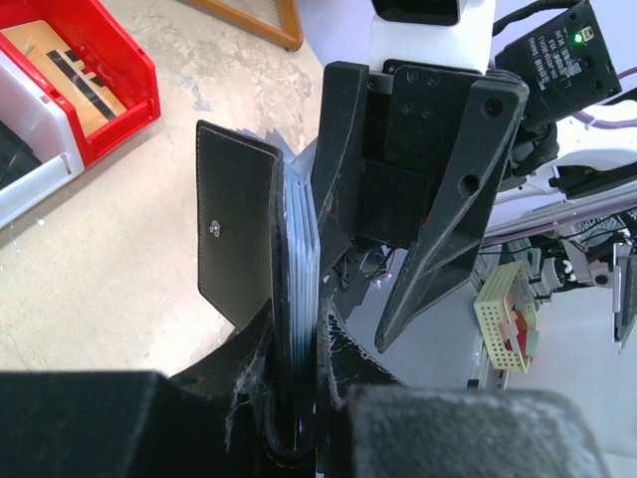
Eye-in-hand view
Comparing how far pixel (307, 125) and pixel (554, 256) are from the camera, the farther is pixel (554, 256).
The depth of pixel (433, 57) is 18.4 cm.
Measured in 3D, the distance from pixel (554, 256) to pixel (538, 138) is 137.5 cm.
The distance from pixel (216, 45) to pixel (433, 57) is 52.1 cm.
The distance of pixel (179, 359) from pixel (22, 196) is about 22.3 cm.
